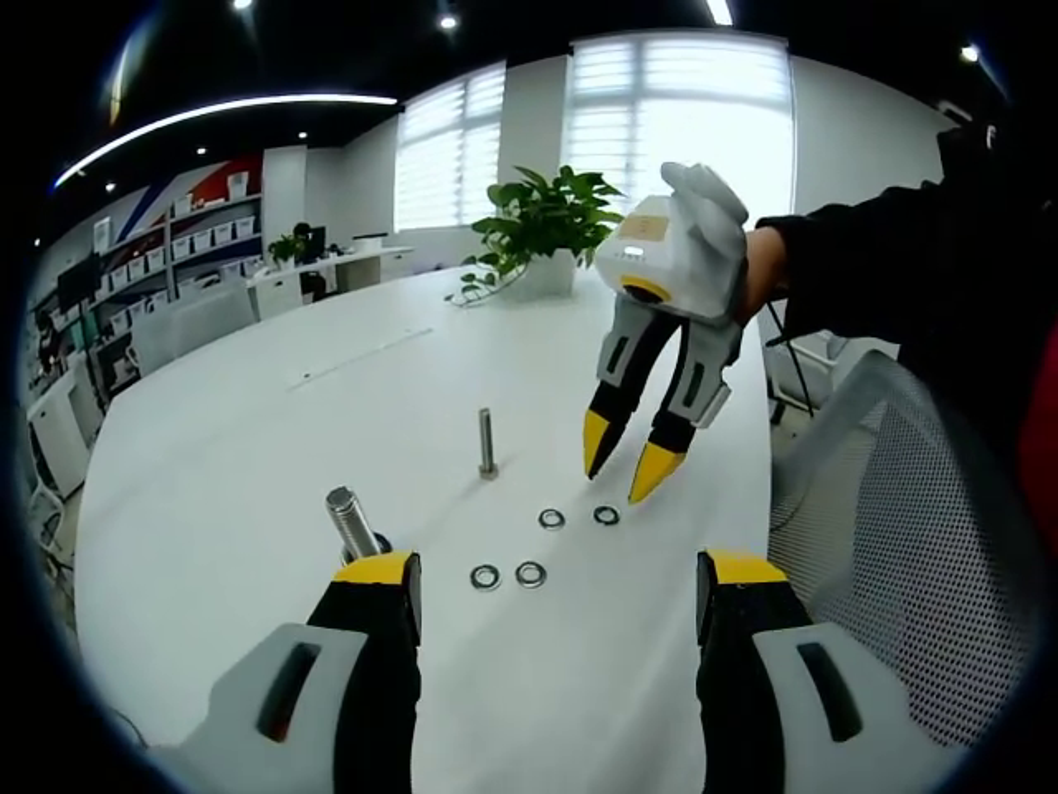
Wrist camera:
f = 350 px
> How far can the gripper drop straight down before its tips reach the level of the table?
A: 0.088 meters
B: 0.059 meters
A
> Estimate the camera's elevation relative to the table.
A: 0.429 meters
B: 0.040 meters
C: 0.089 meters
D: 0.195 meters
D
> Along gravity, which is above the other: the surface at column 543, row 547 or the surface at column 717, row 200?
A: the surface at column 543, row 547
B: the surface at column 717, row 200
B
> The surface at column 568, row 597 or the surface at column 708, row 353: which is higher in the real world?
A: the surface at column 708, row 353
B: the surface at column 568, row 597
A
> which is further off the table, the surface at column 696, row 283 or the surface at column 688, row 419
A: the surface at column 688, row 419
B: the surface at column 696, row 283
B
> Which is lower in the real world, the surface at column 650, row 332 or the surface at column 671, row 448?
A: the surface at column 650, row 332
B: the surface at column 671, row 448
B
